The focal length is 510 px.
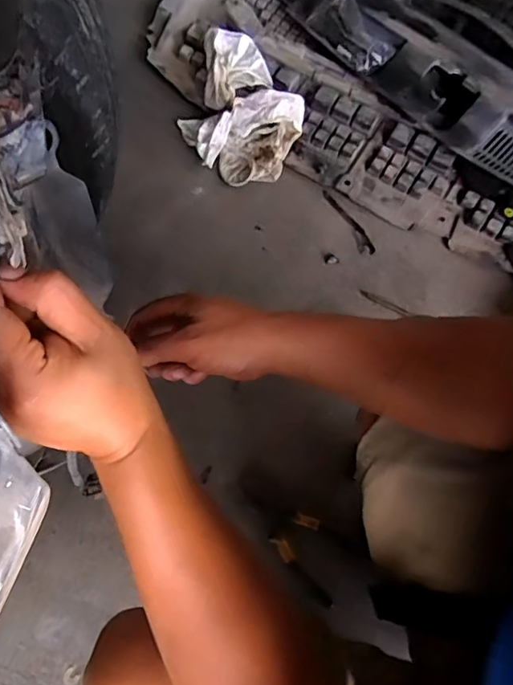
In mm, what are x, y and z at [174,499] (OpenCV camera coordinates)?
(-45, 86, 267)

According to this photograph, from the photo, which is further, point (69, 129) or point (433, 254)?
point (433, 254)

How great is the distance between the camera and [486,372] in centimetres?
37.6

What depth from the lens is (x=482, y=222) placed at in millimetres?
958

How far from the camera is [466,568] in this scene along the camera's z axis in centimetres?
43.8

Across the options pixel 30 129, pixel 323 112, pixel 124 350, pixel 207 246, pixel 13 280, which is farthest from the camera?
pixel 323 112

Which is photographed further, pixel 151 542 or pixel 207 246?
pixel 207 246

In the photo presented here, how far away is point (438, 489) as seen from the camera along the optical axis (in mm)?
438

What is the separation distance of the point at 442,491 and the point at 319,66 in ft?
2.915

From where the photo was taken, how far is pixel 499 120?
3.177 ft

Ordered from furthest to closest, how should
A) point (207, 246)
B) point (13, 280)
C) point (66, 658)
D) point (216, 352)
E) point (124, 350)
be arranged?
point (207, 246) → point (66, 658) → point (216, 352) → point (124, 350) → point (13, 280)

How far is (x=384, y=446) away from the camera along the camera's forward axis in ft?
1.505

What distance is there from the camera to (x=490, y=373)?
375mm

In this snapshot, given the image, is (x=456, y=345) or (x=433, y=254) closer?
(x=456, y=345)

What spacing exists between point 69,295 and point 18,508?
0.336 ft

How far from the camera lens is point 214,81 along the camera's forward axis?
3.135 ft

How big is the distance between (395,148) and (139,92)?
1.633 ft

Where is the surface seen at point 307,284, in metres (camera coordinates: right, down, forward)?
(0.080, -0.094, 0.888)

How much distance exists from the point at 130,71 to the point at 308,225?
46.4 centimetres

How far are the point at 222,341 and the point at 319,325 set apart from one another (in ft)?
0.246

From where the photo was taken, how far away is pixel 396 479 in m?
0.453

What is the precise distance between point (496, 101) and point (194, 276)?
62.5 cm

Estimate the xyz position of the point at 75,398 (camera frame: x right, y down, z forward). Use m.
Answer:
(-0.085, 0.027, 0.227)
